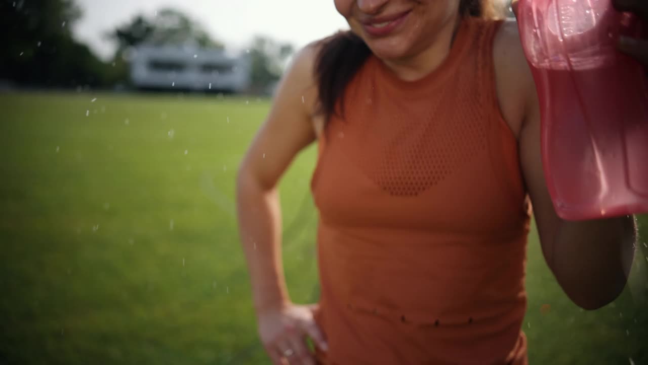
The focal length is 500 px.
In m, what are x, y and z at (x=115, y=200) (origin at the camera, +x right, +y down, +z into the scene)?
(-2.09, 0.18, 5.04)

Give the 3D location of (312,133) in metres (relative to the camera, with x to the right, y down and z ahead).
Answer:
(-0.02, -0.10, 1.02)

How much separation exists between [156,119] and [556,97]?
582 inches

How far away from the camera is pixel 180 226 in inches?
163

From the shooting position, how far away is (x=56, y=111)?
600 inches

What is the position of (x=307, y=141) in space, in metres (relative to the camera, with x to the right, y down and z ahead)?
(-0.04, -0.09, 1.05)

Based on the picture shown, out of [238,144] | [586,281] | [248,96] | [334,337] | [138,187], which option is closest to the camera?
[586,281]

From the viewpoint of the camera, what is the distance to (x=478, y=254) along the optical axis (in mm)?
768

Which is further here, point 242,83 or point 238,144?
point 242,83

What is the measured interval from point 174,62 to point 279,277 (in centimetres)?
2845

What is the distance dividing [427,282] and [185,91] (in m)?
31.0

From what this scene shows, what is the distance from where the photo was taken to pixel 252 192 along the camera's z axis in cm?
106

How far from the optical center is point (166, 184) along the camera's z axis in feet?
19.4

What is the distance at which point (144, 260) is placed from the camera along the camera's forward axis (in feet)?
10.7

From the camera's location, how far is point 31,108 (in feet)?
50.8

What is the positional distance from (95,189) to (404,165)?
5406 millimetres

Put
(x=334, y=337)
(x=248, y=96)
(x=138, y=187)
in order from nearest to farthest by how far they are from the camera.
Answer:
(x=334, y=337) < (x=138, y=187) < (x=248, y=96)

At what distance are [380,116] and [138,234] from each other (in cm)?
344

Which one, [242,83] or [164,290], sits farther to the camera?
[242,83]

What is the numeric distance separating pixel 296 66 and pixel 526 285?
61cm

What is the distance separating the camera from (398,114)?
0.82m

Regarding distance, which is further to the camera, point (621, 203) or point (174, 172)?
point (174, 172)

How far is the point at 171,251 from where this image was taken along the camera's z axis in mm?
3479
